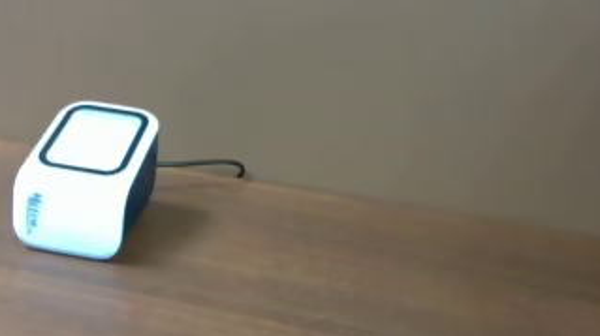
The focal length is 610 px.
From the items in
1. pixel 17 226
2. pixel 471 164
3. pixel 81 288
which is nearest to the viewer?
pixel 81 288

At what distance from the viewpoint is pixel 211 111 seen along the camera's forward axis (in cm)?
62.2

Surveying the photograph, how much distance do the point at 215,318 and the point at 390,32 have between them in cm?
31.2

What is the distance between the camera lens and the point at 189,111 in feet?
2.050

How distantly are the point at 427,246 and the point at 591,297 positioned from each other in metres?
0.137

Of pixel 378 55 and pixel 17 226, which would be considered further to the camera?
pixel 378 55

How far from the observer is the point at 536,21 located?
0.559 meters

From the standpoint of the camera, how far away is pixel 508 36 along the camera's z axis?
0.566 m

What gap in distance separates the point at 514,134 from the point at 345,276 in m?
0.232

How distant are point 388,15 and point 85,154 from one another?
0.296 m

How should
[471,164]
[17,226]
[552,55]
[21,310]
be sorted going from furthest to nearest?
[471,164], [552,55], [17,226], [21,310]

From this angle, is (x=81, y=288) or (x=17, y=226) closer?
(x=81, y=288)

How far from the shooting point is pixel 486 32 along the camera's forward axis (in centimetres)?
56.7

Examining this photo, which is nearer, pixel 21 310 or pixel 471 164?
pixel 21 310

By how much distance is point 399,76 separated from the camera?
0.588 m

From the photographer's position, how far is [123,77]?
0.619 m

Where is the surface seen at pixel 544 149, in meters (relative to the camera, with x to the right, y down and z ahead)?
(0.232, -0.017, 0.600)

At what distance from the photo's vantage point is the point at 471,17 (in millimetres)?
563

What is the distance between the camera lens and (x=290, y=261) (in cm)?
49.9

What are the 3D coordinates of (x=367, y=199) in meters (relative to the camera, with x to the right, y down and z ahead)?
(0.068, 0.033, 0.629)

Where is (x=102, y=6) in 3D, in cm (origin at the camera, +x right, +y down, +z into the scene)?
(-19.5, -15.8, 59.4)

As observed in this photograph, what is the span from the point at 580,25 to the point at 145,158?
393mm

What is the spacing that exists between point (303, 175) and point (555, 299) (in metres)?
0.263
